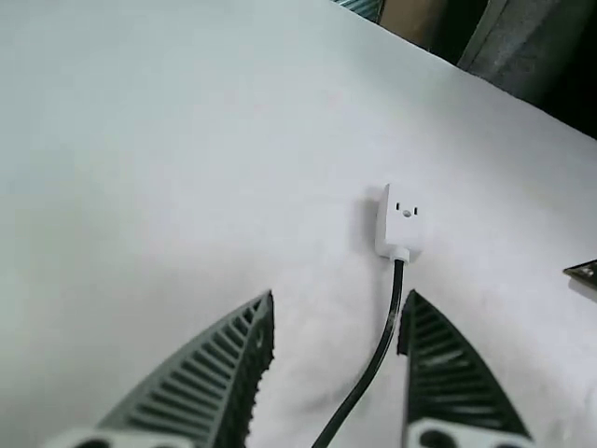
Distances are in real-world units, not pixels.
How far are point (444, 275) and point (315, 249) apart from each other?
7.6 centimetres

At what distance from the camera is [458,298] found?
0.238m

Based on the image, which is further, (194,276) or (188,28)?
(188,28)

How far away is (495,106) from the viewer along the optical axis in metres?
0.335

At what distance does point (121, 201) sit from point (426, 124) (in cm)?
21.5

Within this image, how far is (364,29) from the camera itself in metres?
0.360

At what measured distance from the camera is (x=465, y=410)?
0.081 m

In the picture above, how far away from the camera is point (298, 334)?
20.9 cm

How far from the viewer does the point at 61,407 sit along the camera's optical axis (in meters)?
0.176

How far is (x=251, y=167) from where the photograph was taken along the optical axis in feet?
0.857

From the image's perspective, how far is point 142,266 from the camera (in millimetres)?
214

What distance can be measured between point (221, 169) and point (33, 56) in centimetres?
14.8

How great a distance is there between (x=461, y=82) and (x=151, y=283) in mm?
284

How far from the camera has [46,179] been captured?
23.0 cm

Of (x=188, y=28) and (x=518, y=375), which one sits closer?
(x=518, y=375)

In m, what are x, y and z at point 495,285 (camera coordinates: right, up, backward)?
(0.120, -0.038, -0.247)

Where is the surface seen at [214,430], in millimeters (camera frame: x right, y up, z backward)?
(-14, -40, -80)

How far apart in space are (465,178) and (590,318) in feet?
0.362

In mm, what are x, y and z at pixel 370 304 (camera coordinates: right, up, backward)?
(43, -45, -225)

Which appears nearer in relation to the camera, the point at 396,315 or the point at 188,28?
the point at 396,315
